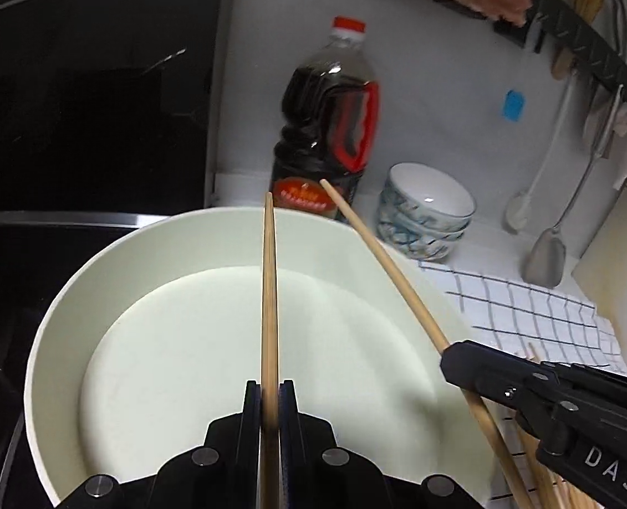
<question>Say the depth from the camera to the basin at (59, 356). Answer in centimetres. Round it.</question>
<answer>15 cm.</answer>
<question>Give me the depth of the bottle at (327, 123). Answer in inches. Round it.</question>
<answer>12 in.</answer>
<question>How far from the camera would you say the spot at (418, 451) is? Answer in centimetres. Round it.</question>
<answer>20 cm.</answer>
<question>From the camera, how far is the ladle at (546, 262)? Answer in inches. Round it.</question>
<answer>17 in.</answer>
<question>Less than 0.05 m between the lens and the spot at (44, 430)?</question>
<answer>No.</answer>
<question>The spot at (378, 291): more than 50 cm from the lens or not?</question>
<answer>No.</answer>
